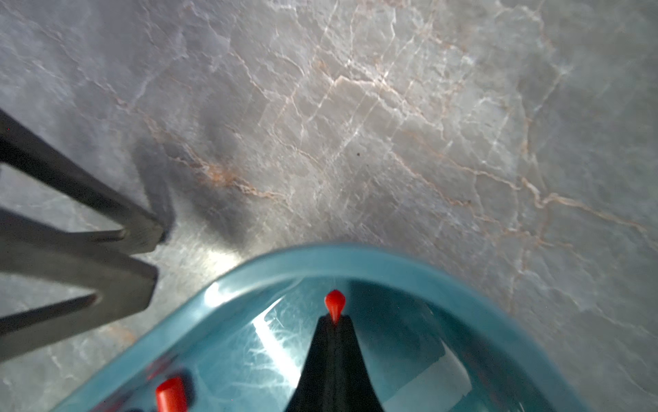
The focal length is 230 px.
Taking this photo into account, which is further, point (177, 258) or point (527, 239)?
point (177, 258)

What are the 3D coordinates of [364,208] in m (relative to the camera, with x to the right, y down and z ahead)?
(0.016, 0.003, 0.108)

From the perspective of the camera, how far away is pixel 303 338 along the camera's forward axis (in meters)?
0.113

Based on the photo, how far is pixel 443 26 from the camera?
103 millimetres

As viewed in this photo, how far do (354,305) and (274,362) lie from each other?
49 millimetres

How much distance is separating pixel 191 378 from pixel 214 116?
0.126m

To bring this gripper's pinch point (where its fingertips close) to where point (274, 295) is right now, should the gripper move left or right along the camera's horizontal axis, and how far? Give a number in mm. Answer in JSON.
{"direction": "left", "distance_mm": 28}

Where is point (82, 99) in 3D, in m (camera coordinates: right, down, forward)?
(-0.138, -0.052, 0.128)

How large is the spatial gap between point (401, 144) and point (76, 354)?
205 mm

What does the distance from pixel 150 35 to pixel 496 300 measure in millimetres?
209

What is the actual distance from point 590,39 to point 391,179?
97 mm

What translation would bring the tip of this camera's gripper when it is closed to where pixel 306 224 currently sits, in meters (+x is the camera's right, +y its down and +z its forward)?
(-0.012, -0.040, 0.016)

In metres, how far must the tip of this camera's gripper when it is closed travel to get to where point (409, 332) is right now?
0.039

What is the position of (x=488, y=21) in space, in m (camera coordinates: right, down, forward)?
(0.069, -0.073, 0.100)

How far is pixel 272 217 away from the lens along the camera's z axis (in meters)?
0.113

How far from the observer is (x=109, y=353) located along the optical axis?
0.126 m

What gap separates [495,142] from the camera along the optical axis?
10.0cm

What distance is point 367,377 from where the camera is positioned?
0.214 ft

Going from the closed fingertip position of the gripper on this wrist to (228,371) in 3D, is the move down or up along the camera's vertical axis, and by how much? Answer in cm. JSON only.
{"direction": "down", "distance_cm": 3.0}

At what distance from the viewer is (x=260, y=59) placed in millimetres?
114

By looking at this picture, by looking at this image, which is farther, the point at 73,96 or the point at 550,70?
the point at 73,96

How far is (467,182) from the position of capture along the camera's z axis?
0.102 metres

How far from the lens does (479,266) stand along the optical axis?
0.102m

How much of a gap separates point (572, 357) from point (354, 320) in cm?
9.3

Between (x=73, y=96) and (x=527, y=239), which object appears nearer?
(x=527, y=239)
